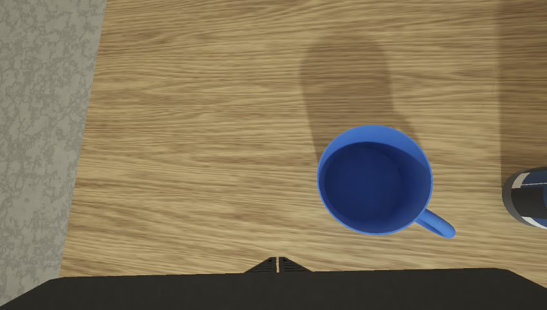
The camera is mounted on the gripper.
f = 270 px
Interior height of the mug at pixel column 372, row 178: 9 cm
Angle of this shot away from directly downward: 16°
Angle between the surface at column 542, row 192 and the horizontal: 90°
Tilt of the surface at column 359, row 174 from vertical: 90°
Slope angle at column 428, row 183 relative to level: 88°
